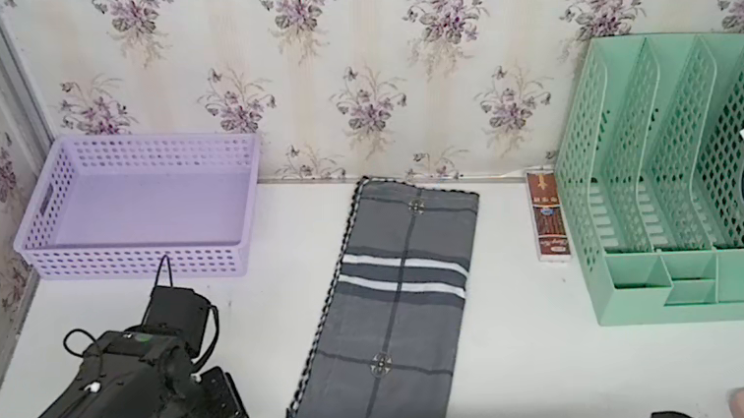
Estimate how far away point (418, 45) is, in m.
1.089
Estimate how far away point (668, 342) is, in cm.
102.8
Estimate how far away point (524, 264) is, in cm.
112.6
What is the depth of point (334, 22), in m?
1.055
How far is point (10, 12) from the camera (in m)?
1.018
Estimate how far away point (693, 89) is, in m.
1.073
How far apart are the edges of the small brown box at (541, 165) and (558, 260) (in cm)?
19.2
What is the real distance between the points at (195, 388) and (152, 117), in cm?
57.3
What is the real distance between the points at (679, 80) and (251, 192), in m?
0.684
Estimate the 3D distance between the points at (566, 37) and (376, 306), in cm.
49.7
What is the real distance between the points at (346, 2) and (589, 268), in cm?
53.5
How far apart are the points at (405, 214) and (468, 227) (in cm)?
10.5
